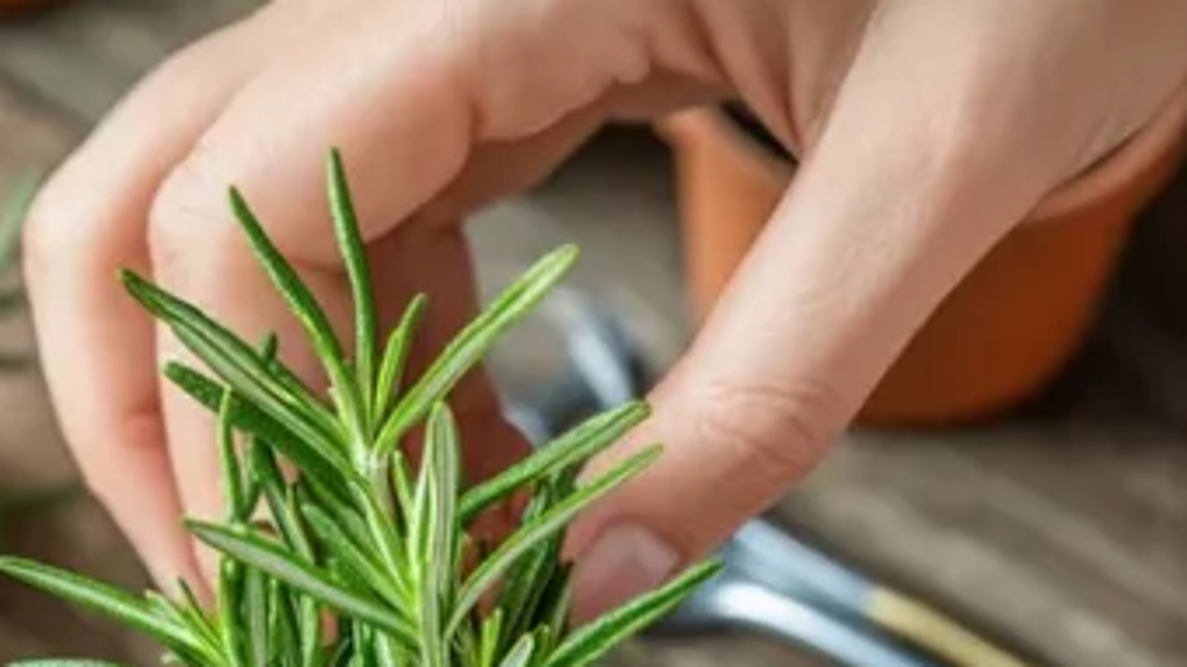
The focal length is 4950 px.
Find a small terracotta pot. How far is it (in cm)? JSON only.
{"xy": [972, 316], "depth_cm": 79.8}
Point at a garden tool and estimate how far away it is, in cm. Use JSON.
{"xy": [864, 616], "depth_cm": 79.3}
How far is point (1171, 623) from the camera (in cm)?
80.2
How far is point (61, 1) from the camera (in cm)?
88.3
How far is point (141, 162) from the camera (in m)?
0.679
